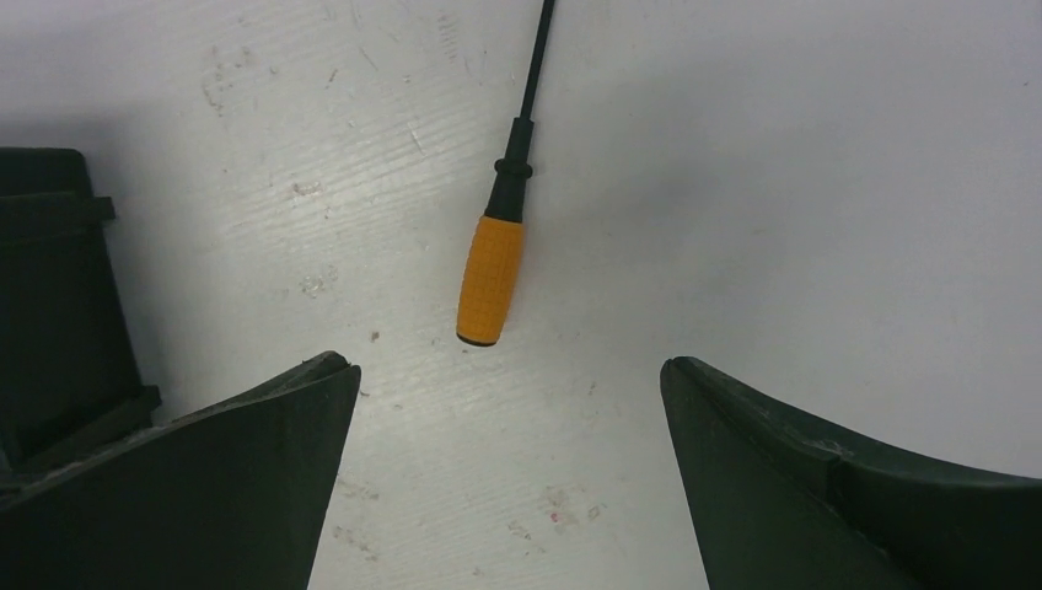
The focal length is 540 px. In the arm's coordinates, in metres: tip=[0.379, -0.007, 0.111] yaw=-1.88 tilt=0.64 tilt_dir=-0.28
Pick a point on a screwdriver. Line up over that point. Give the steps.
Screwdriver: pixel (497, 246)
Where the gripper would land: (512, 292)
Gap right in the image ≈ -0.006 m
Gap up in the image ≈ 0.020 m
Image right, in the arm's axes = (cos(yaw), sin(yaw)) = (cos(-1.88), sin(-1.88)) = (-0.304, -0.953)
Image up, in the arm's axes = (-sin(yaw), cos(yaw)) = (0.953, -0.304)
Move = gap right · image right + gap up · image up = -0.006 · (-0.304, -0.953) + 0.020 · (0.953, -0.304) = (0.021, 0.000) m
New position = tip + move = (0.379, -0.007) + (0.021, 0.000) = (0.400, -0.007) m
Length of the move = √(0.021² + 0.000²) = 0.021 m
Already lined up (within 0.02 m)? 0.021 ≥ 0.02, so no
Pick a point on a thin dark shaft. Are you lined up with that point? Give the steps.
Thin dark shaft: pixel (530, 97)
Where the gripper would land: (512, 292)
Gap right in the image ≈ 0.007 m
Gap up in the image ≈ 0.081 m
Image right, in the arm's axes = (cos(yaw), sin(yaw)) = (cos(-1.88), sin(-1.88)) = (-0.304, -0.953)
Image up, in the arm's axes = (-sin(yaw), cos(yaw)) = (0.953, -0.304)
Move = gap right · image right + gap up · image up = 0.007 · (-0.304, -0.953) + 0.081 · (0.953, -0.304) = (0.075, -0.031) m
New position = tip + move = (0.379, -0.007) + (0.075, -0.031) = (0.454, -0.038) m
Length of the move = √(0.075² + (-0.031)²) = 0.081 m
Lined up (within 0.02 m)? 0.081 ≥ 0.02, so no
